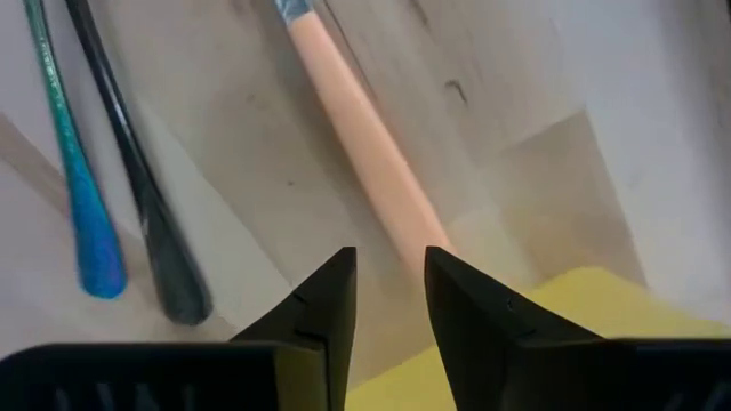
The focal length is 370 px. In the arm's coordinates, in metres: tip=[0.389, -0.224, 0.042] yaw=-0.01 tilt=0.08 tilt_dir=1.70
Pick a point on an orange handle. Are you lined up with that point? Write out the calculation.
Orange handle: at (404, 210)
Going straight down, the gripper lands at: (392, 221)
Error right in the picture: about 0.005 m
Error up in the picture: about 0.004 m
Picture right, in the arm's axes = (cos(yaw), sin(yaw)) = (cos(-0.01), sin(-0.01)) = (1.000, -0.010)
Picture up, in the arm's axes = (-sin(yaw), cos(yaw)) = (0.010, 1.000)
Move = error right * picture right + error up * picture up = 0.005 * (1.000, -0.010) + 0.004 * (0.010, 1.000) = (0.005, 0.004) m
Goal = tip + move = (0.389, -0.224) + (0.005, 0.004) = (0.394, -0.220) m
Distance to move = sqrt(0.005^2 + 0.004^2) = 0.006 m
Lined up (within 0.02 m)? 0.006 < 0.02, so yes
